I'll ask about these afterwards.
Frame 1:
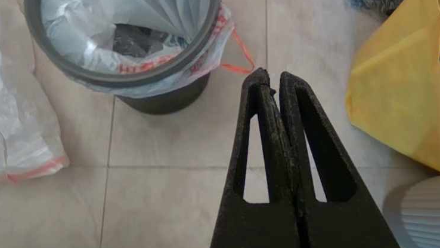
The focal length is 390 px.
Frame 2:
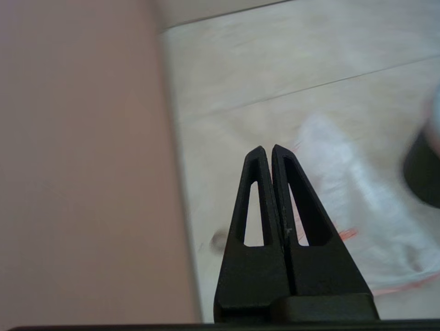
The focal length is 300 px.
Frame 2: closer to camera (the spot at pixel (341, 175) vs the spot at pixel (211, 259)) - the spot at pixel (341, 175)
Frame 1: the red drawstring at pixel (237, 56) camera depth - 31.2 inches
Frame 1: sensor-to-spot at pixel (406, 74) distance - 22.7 inches
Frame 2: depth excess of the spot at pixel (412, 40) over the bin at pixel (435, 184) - 13.9 inches
